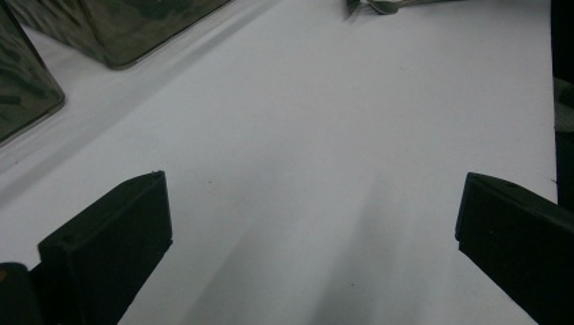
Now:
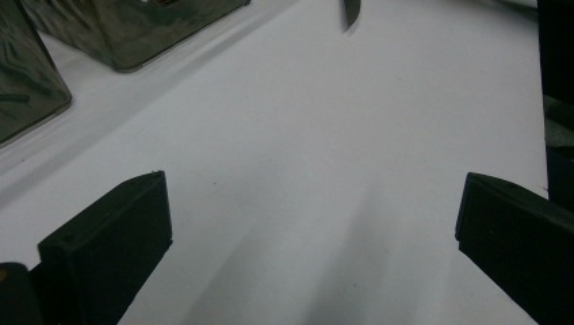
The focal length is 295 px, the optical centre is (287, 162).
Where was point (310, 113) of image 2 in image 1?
[309, 106]
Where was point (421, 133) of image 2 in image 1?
[424, 125]
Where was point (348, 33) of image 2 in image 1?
[349, 21]
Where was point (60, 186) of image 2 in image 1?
[54, 188]
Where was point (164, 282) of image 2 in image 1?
[160, 284]
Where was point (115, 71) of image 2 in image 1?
[109, 68]
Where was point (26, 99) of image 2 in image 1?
[17, 100]
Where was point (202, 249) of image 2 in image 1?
[198, 250]
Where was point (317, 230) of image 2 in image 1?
[315, 229]
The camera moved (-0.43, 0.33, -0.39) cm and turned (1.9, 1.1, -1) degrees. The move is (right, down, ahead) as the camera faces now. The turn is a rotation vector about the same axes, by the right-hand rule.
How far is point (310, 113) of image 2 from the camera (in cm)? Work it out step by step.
Match in image 1: (309, 106)
Lens distortion: small
Corrected for the turn = (309, 106) rotated by (-1.9, -1.1, 1) degrees = (304, 116)
Disparity in x = 304 - 310 = -6 px, too small to triangulate
Estimated depth: about 19.0 cm
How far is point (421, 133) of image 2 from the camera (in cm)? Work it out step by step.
Match in image 1: (424, 125)
Lens distortion: small
Corrected for the turn = (424, 125) rotated by (-1.9, -1.1, 1) degrees = (417, 137)
Disparity in x = 417 - 421 = -4 px, too small to triangulate
Estimated depth: about 19.3 cm
